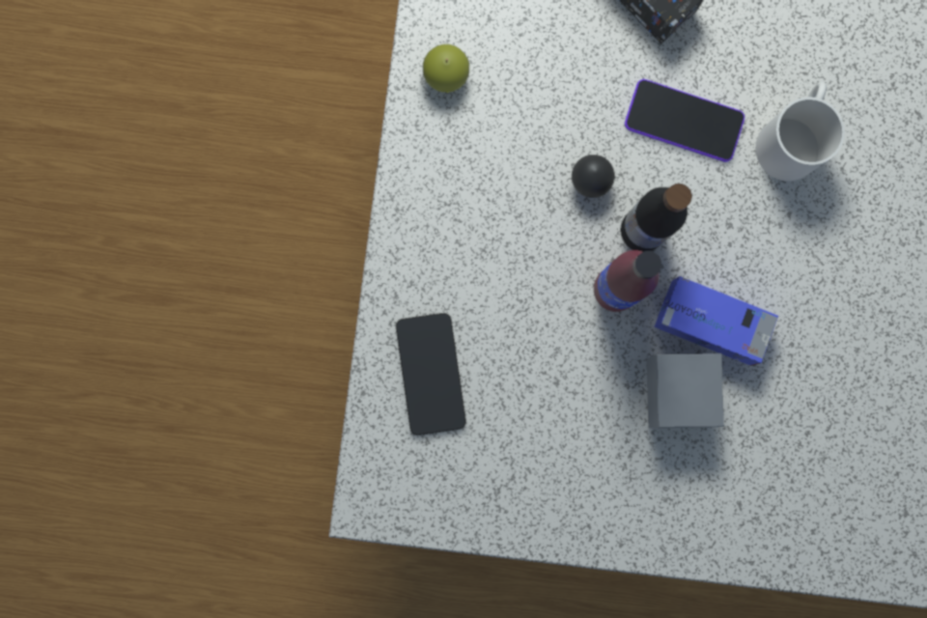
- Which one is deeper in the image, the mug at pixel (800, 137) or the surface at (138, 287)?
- the surface at (138, 287)
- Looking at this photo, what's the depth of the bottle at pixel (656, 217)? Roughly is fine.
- around 1.5 m
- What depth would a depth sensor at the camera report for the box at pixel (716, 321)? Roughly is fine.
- around 1.6 m
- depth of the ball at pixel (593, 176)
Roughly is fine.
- around 1.6 m
